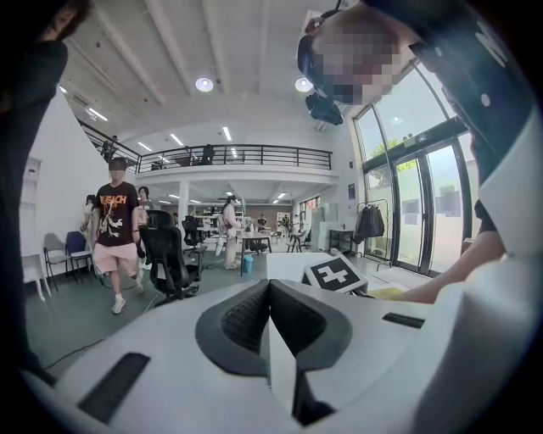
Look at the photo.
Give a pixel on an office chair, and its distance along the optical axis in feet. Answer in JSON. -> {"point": [170, 258], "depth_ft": 3.3}
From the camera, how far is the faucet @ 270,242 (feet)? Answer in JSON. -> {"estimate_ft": null}
